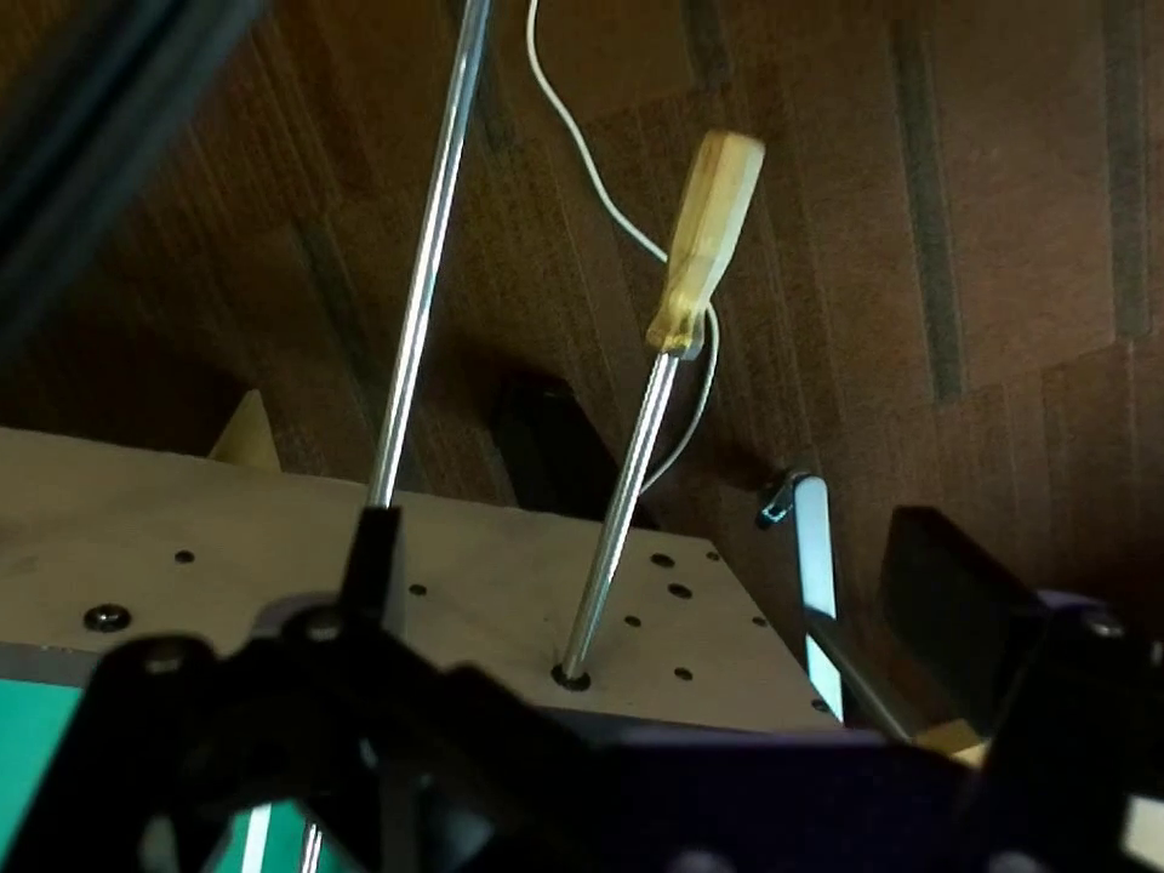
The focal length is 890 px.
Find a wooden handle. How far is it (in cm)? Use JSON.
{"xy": [726, 165], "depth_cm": 47.1}
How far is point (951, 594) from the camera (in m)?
0.138
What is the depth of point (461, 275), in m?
1.332
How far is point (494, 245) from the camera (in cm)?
132.2
